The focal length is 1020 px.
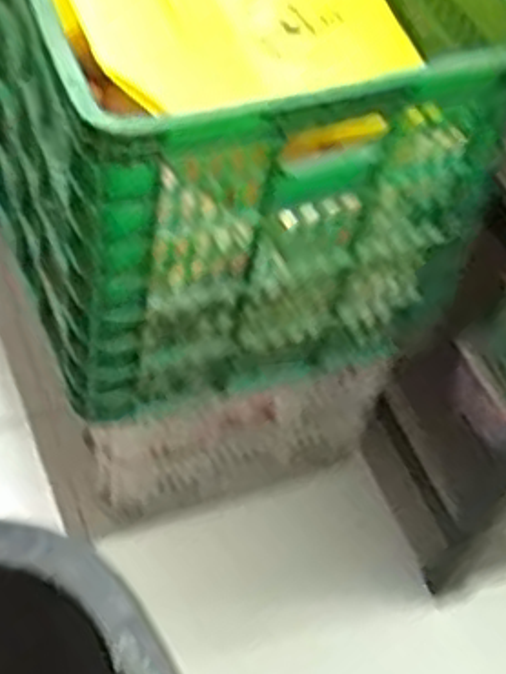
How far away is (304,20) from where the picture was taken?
98.5cm

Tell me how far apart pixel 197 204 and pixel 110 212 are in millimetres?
74

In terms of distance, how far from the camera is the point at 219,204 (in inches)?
32.04

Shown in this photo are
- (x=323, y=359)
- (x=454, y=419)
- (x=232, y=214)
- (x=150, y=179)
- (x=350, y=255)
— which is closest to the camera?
(x=150, y=179)

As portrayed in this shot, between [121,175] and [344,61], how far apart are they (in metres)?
0.33

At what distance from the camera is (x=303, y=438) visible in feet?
4.31

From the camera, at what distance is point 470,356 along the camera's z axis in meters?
1.18

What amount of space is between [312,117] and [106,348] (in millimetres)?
264

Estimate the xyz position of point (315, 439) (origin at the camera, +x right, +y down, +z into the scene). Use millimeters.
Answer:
(81, 134, 1335)

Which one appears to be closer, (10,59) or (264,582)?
(10,59)

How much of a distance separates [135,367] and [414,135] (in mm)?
316

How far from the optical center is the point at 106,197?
0.75 metres

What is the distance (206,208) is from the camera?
2.665 ft

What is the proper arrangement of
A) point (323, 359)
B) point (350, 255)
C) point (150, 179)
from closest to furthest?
point (150, 179), point (350, 255), point (323, 359)

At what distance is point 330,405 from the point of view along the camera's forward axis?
4.130ft

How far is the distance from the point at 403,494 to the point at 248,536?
0.23 metres

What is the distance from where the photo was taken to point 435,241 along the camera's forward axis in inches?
38.74

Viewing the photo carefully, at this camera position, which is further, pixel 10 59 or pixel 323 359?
pixel 323 359

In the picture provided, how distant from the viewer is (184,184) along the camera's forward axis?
0.78m

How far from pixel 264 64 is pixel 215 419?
16.79 inches

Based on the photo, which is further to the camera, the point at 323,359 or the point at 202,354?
the point at 323,359

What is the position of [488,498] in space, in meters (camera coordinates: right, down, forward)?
(0.277, 0.191, 1.227)

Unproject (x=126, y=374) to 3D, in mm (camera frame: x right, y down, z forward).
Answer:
(-115, 34, 913)
